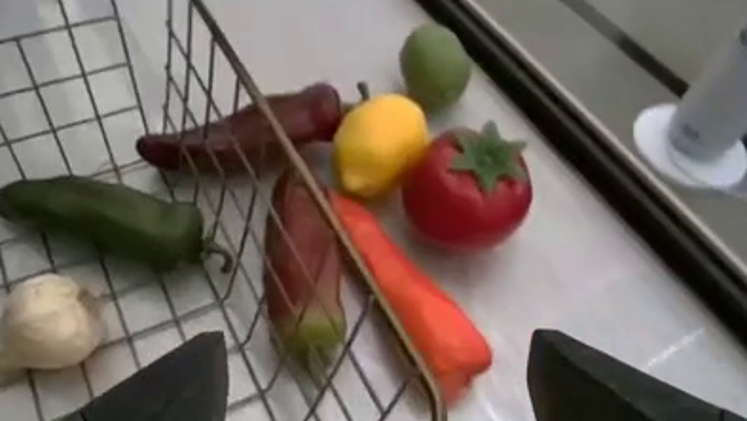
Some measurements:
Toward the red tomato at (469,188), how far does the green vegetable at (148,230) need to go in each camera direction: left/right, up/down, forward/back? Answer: Right by 6.5 inches, up by 0.8 inches, back by 0.2 inches.
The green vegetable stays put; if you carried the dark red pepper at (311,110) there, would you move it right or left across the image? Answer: Left.
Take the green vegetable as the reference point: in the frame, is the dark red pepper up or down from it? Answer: Up.
